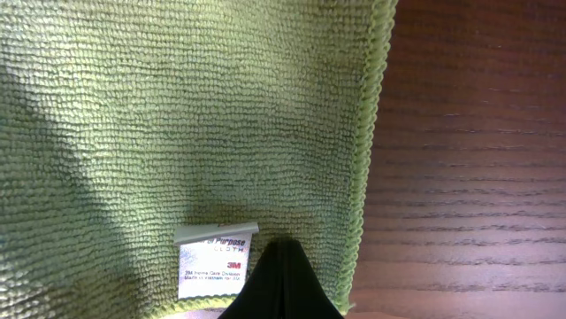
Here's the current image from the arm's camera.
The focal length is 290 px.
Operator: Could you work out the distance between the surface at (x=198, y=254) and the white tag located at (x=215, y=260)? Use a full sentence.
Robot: The direct distance between the surface at (x=198, y=254) and the white tag located at (x=215, y=260) works out to 0.6 cm.
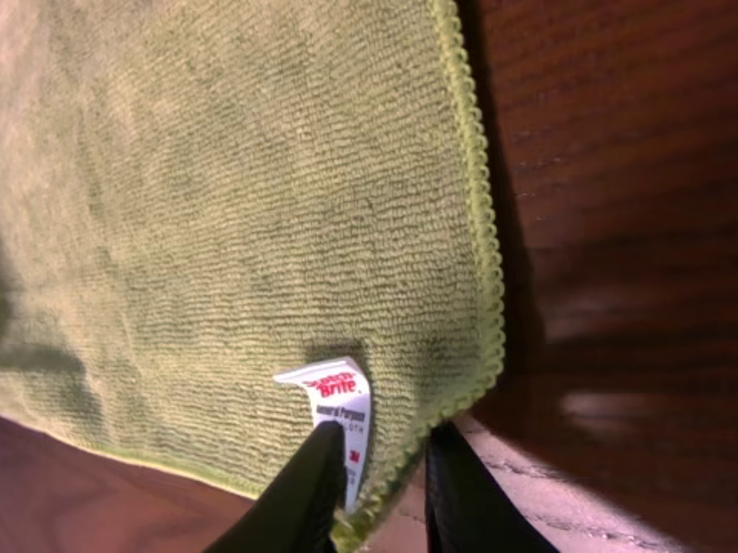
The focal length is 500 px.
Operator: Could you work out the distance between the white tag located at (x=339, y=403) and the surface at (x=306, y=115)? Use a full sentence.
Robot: The direct distance between the white tag located at (x=339, y=403) and the surface at (x=306, y=115) works out to 7.0 cm.
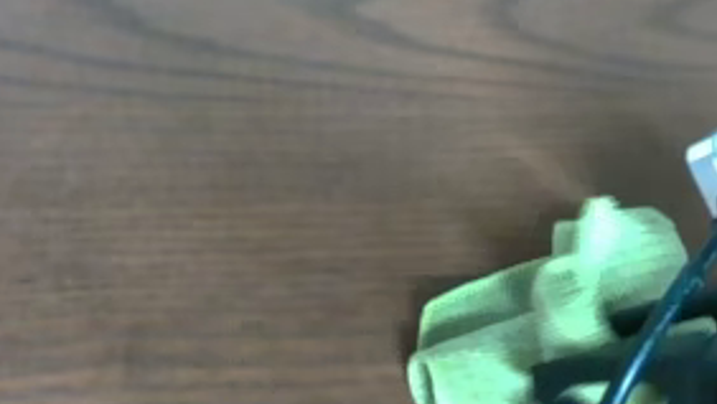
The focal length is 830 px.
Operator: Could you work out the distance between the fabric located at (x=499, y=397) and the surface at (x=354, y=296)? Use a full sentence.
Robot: The direct distance between the fabric located at (x=499, y=397) and the surface at (x=354, y=296) works out to 9.0 cm.
